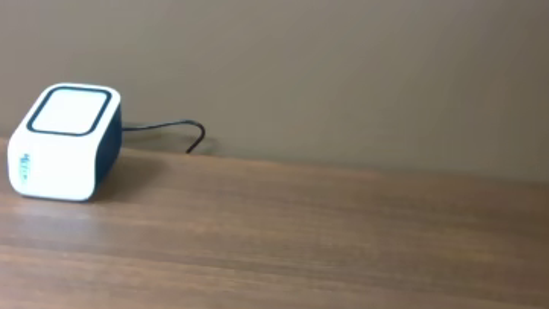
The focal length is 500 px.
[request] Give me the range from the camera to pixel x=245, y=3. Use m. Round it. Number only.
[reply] 0.58
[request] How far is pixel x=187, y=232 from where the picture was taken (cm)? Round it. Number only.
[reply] 47
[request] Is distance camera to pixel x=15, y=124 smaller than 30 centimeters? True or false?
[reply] False.
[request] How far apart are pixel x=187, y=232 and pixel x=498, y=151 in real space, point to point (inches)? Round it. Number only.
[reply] 16
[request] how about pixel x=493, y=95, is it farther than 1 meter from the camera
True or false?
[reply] False.
